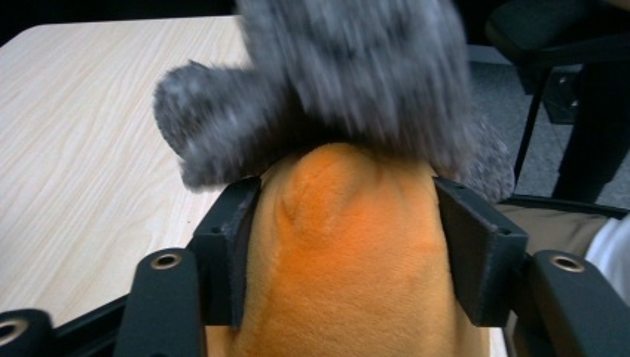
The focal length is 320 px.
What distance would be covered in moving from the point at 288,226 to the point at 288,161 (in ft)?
0.071

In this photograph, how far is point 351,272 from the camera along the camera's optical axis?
7.4 centimetres

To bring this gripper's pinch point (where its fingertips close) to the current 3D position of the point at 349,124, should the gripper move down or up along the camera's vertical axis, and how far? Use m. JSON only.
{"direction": "up", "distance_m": 0.023}

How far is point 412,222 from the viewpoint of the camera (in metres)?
0.082

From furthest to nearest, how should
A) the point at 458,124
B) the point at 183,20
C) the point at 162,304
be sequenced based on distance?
1. the point at 183,20
2. the point at 458,124
3. the point at 162,304

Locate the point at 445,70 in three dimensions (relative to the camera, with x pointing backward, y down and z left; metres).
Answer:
(-0.076, -0.026, -0.031)

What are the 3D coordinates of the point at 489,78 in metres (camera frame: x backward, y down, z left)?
(-1.332, -0.418, -0.725)

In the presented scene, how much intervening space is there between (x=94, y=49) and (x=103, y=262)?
338mm

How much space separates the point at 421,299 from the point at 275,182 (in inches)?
1.84

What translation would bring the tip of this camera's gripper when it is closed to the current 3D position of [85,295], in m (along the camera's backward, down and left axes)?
(-0.099, 0.070, 0.162)

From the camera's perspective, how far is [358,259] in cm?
7.5

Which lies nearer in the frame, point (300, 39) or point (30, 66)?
point (300, 39)

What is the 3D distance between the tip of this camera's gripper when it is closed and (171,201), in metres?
0.187

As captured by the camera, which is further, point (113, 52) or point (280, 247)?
point (113, 52)

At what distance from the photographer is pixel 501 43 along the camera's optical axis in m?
0.294

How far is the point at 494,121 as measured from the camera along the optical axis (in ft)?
3.886

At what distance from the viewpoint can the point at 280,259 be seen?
2.96 inches

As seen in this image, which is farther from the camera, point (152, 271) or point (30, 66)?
point (30, 66)

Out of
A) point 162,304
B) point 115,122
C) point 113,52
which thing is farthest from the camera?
point 113,52

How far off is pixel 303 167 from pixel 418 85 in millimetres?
32

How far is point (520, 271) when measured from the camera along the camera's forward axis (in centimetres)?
7.2

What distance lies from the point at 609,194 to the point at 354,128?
1.218 metres

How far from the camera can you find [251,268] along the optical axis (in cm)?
8.0

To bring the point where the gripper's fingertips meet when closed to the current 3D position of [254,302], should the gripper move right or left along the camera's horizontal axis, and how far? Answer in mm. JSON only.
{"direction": "left", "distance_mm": 24}

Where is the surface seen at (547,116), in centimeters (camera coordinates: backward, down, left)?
(-116.3, -22.5, -84.5)

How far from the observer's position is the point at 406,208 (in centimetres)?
8.3

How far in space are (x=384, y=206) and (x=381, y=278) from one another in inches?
0.70
